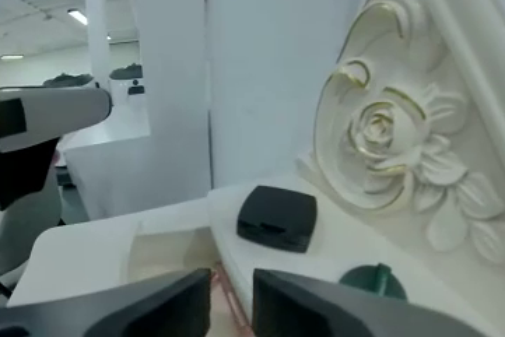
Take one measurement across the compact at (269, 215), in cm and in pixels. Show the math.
Real size: about 6.1 cm
Edge pixels: (241, 209), (314, 227)
Size in pixels = sqrt((314 - 241)^2 + (227 - 209)^2) = 75 px
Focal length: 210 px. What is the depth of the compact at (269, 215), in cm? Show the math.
Distance from the camera = focal length * real size / size in pixels = 210 * 6.1 / 75 = 17.1 cm
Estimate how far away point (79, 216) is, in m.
1.548
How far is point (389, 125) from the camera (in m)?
0.126
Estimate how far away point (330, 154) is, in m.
0.206
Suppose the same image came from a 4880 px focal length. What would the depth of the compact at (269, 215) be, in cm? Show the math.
Distance from the camera = focal length * real size / size in pixels = 4880 * 6.1 / 75 = 396.9 cm
